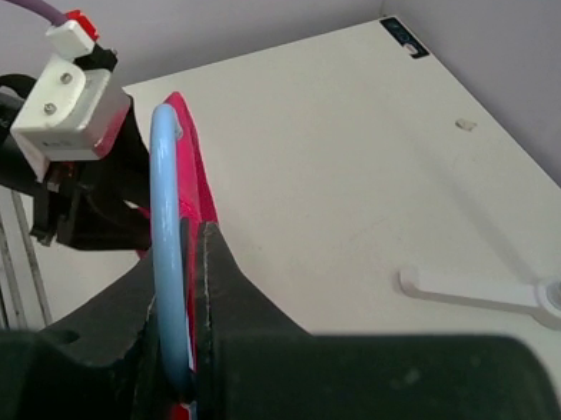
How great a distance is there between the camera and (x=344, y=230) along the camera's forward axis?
750mm

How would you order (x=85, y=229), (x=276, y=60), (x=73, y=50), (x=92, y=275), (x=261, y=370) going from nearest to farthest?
(x=261, y=370) → (x=73, y=50) → (x=85, y=229) → (x=92, y=275) → (x=276, y=60)

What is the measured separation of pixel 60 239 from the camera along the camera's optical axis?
37.0 centimetres

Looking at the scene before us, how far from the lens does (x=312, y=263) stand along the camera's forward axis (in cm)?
71.7

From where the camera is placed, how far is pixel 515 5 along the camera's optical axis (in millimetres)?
797

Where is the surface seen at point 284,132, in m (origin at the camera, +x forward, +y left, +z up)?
(0.834, -0.004, 0.116)

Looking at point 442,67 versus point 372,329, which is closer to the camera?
point 372,329

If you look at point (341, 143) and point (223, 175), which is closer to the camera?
point (223, 175)

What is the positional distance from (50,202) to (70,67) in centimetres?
9.9

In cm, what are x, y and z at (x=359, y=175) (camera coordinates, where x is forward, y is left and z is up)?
(80.4, -11.0, 5.0)

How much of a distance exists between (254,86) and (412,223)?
0.32 m

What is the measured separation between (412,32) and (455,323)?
54.0 centimetres

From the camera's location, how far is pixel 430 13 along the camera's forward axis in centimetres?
94.5

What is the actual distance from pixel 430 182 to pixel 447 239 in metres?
0.09

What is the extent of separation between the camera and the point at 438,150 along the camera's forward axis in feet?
2.78

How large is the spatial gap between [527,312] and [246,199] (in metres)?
0.37

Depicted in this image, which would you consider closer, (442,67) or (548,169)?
(548,169)

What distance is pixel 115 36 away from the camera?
806 millimetres

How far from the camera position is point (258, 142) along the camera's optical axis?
0.82 meters

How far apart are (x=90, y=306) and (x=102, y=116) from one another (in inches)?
8.23

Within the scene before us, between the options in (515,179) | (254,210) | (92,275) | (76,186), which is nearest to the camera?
(76,186)

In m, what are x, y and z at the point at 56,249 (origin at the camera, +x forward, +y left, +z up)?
(0.682, 0.281, -0.050)

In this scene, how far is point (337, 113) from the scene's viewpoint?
2.842ft
